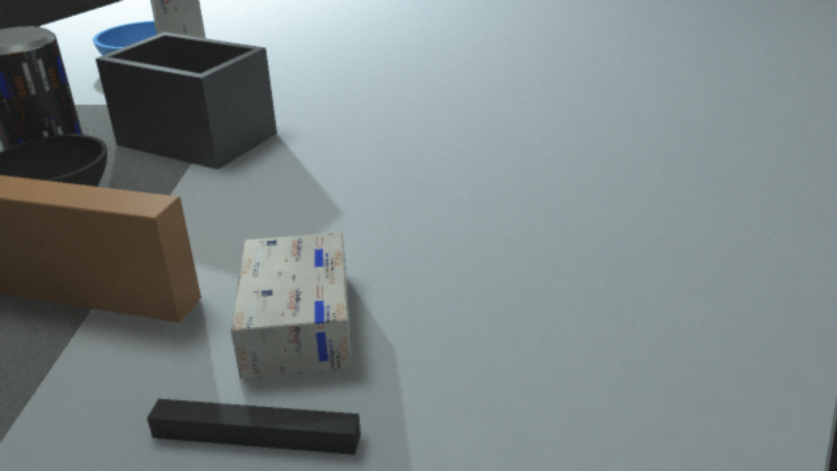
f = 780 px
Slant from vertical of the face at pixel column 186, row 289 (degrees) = 0
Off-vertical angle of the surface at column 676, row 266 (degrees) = 90
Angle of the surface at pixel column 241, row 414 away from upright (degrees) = 90
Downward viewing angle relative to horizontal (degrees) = 31
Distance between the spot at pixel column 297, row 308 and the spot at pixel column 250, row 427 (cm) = 7.8
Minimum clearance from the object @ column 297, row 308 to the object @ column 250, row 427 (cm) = 3.5
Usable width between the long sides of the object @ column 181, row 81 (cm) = 7.3
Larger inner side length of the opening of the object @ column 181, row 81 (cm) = 11.1
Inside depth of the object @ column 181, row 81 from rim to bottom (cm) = 7.8
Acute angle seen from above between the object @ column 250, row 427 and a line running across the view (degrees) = 8
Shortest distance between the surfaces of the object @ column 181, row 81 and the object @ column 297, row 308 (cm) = 19.2
